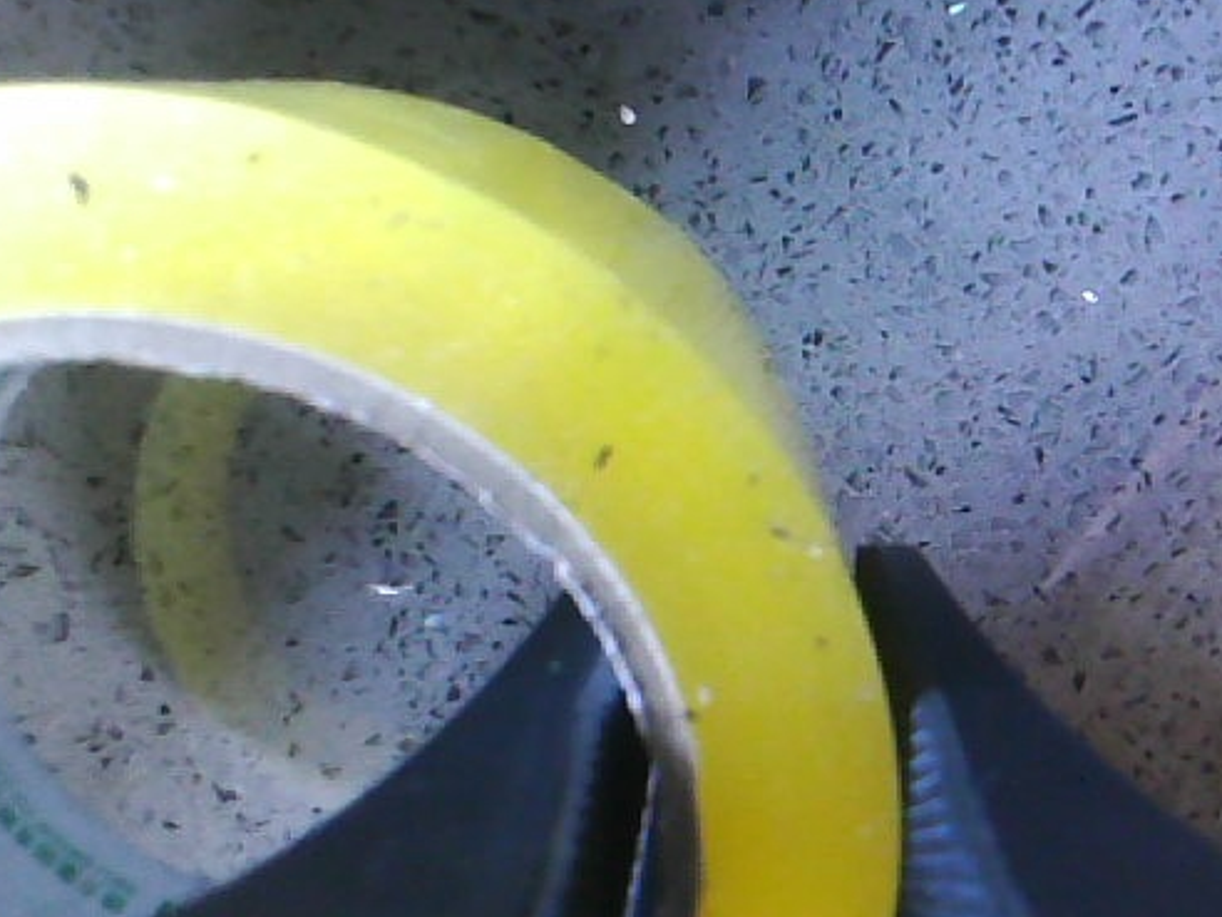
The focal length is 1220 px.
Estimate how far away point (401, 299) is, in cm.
7.3
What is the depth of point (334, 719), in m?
0.172
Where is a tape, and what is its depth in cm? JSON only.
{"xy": [391, 262], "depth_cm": 7.3}
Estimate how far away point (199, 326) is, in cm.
7.1
